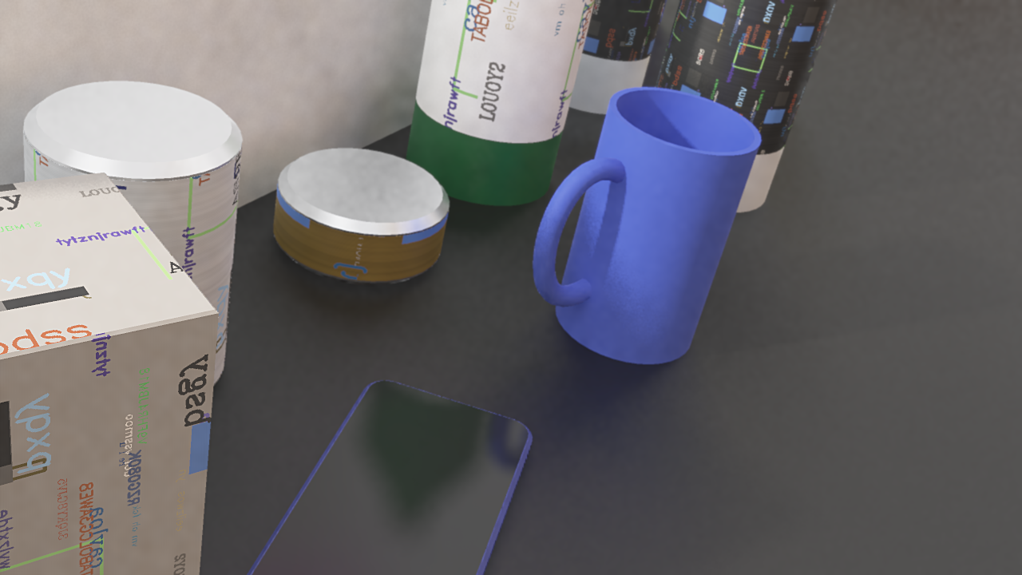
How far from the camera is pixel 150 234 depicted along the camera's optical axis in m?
0.308

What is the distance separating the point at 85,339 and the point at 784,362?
1.235 feet

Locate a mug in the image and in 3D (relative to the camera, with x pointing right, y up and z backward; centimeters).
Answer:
[647, 224], at (6.0, 2.8, -49.1)

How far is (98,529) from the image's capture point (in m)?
0.300

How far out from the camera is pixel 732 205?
498mm

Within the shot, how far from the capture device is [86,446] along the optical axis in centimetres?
28.2

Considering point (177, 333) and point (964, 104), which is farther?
point (964, 104)

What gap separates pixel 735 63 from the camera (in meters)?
0.640

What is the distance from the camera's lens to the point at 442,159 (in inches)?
24.68

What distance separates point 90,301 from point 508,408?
232mm

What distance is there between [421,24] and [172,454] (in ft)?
1.373

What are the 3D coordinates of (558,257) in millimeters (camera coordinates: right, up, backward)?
(26, 16, -600)

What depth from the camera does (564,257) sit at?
601 mm

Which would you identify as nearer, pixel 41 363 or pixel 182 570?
pixel 41 363

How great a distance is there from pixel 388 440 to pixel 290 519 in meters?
0.058

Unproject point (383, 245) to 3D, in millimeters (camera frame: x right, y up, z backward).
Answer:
(-60, 20, -525)

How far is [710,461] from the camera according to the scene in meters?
0.477

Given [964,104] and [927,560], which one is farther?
[964,104]
